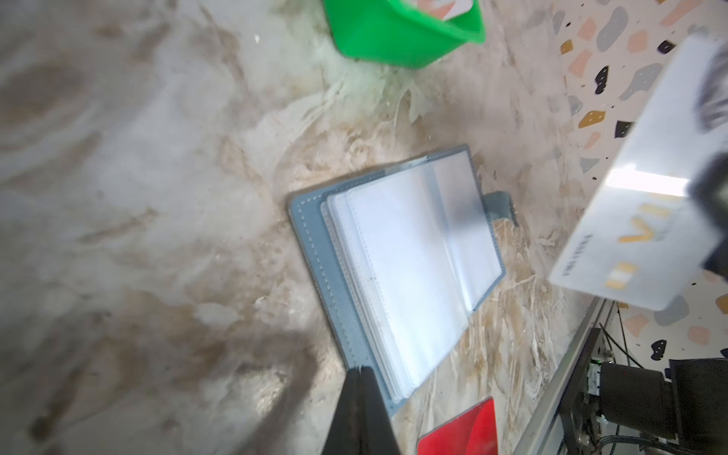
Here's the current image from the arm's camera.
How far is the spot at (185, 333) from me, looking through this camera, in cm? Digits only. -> 7.8
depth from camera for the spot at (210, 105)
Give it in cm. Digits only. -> 9.0
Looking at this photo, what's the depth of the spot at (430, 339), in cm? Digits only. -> 13.9
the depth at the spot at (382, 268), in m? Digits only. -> 0.121
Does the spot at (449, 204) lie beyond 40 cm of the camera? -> Nope.
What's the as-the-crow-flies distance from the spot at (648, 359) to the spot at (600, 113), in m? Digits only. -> 0.460
